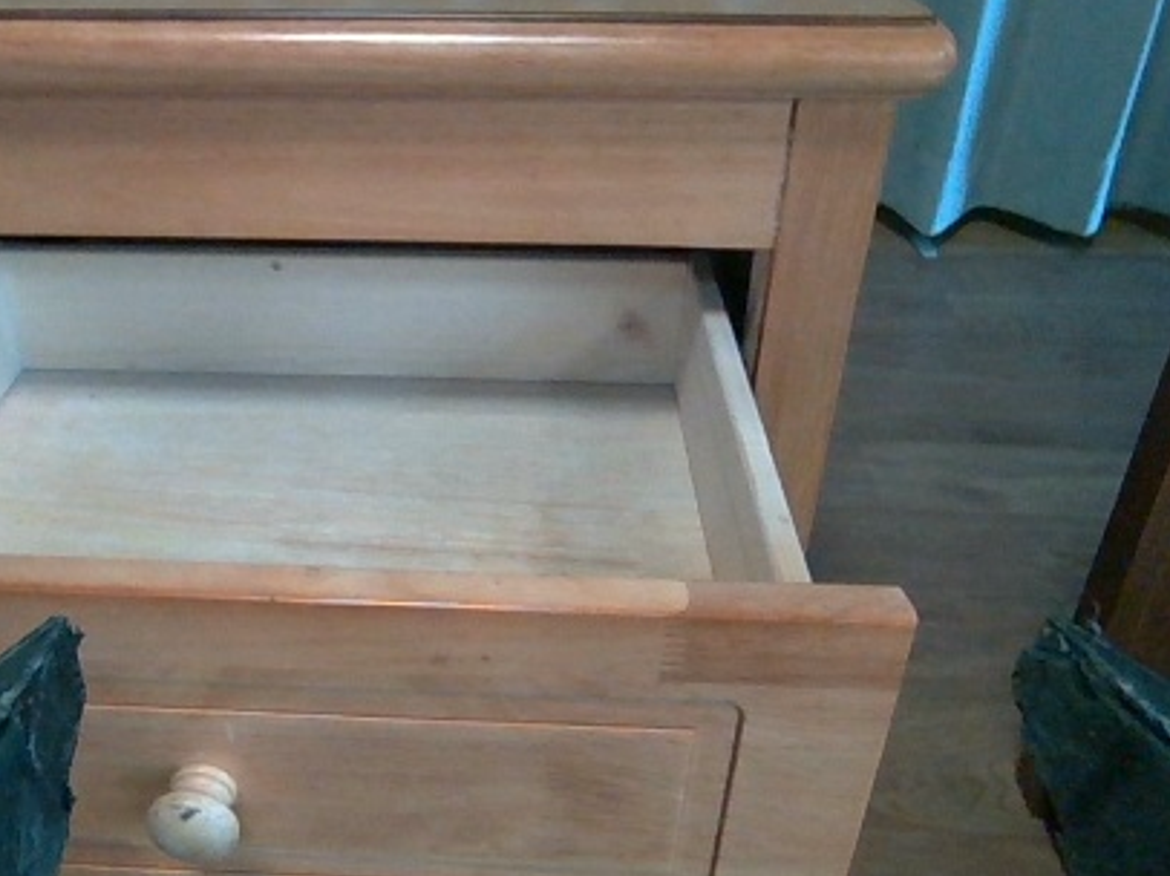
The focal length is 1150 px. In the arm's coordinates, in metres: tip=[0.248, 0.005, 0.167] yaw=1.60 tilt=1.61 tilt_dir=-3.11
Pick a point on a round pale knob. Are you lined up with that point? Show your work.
Round pale knob: pixel (194, 822)
Where the gripper would land if lowered vertically: below the picture
Error right in the picture ≈ -0.078 m
Error up in the picture ≈ 0.137 m
Picture right, in the arm's axes = (cos(yaw), sin(yaw)) = (cos(1.60), sin(1.60)) = (-0.029, 1.000)
Picture up, in the arm's axes = (-sin(yaw), cos(yaw)) = (-1.000, -0.029)
Move = error right * picture right + error up * picture up = -0.078 * (-0.029, 1.000) + 0.137 * (-1.000, -0.029) = (-0.135, -0.082) m
New position = tip + move = (0.248, 0.005) + (-0.135, -0.082) = (0.113, -0.077) m
Length of the move = sqrt((-0.135)^2 + (-0.082)^2) = 0.158 m
Lined up (within 0.02 m)? 0.158 >= 0.02, so no
